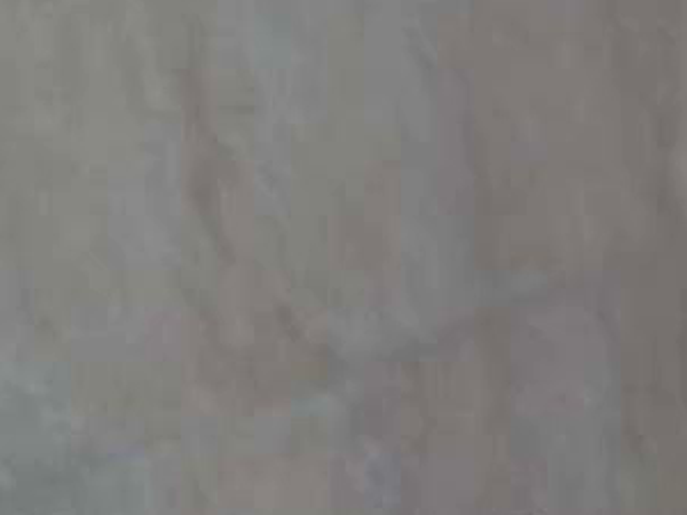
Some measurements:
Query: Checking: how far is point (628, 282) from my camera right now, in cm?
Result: 31.9 cm.
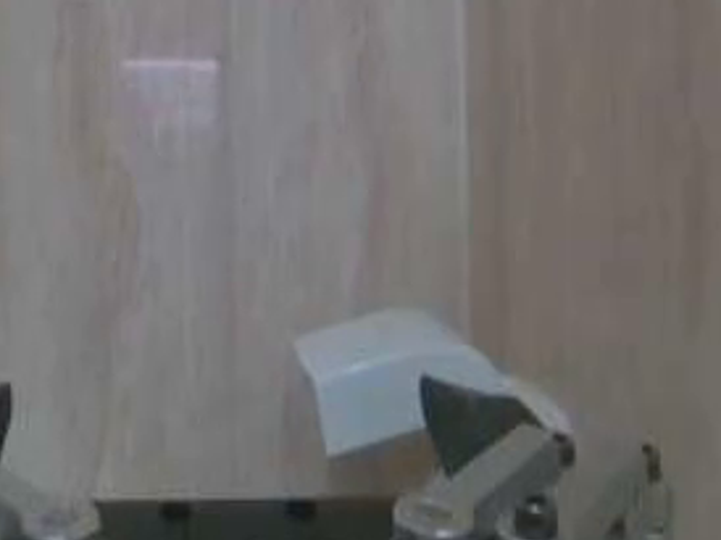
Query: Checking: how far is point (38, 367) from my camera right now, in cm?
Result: 56.9 cm.
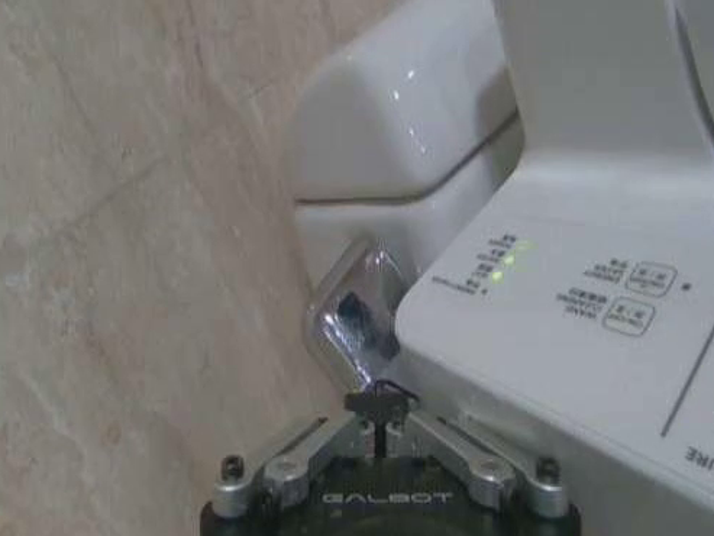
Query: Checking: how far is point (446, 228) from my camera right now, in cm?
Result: 24.6 cm.
